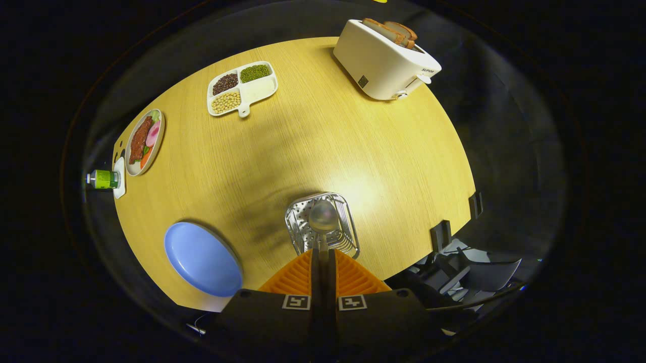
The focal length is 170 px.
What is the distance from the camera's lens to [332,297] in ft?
0.243

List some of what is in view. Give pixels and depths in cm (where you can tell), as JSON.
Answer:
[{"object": "wire cutlery holder", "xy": [344, 240]}, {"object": "counter", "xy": [323, 150], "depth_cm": 29.7}]

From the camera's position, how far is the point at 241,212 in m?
0.271

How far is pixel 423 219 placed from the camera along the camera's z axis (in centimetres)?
31.7

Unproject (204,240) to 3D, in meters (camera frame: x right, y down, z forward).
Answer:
(-0.239, 0.117, 0.244)

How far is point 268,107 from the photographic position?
288 mm

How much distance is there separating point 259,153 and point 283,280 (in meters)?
0.259

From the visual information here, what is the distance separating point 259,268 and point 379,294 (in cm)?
28.0

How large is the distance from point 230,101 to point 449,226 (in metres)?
0.601

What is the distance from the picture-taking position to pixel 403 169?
31.5 centimetres

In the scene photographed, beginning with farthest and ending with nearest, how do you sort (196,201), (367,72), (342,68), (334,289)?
(342,68) > (196,201) > (367,72) > (334,289)

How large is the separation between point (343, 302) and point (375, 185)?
265 mm

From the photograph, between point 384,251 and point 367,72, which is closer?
point 367,72

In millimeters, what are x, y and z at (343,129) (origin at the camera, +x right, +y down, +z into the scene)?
(34, -131, 305)

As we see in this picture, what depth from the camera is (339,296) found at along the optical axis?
7.4cm

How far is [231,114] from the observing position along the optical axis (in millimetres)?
276

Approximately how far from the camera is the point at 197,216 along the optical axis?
257 millimetres

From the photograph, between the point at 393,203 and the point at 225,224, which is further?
the point at 393,203
